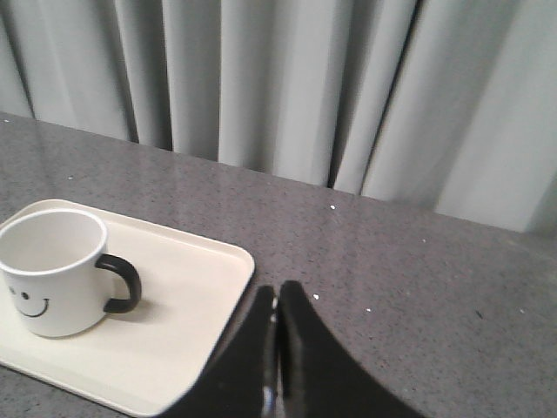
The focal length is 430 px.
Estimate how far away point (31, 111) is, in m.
0.784
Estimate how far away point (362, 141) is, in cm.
61.9
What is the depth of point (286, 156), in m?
0.687
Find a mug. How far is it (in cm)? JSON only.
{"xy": [55, 286], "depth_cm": 35.9}
